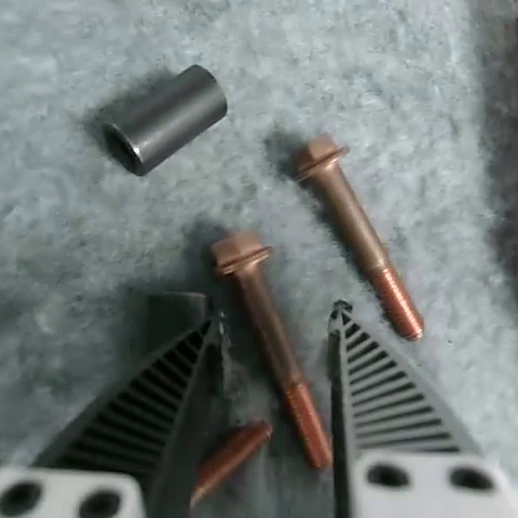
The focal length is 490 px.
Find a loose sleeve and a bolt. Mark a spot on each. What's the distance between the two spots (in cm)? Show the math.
Loose sleeve: at (166, 120), depth ≈ 13.7 cm
Bolt: at (272, 345), depth ≈ 14.2 cm
Difference in the image plane ≈ 7.1 cm
Depth difference = 14.2 − 13.7 = 0.5 cm
Total distance = √(difference in the image plane² + depth difference²) = √(7.1² + 0.5²) = 7.1 cm
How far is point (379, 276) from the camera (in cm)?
16.1
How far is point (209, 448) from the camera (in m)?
0.139
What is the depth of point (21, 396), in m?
0.125
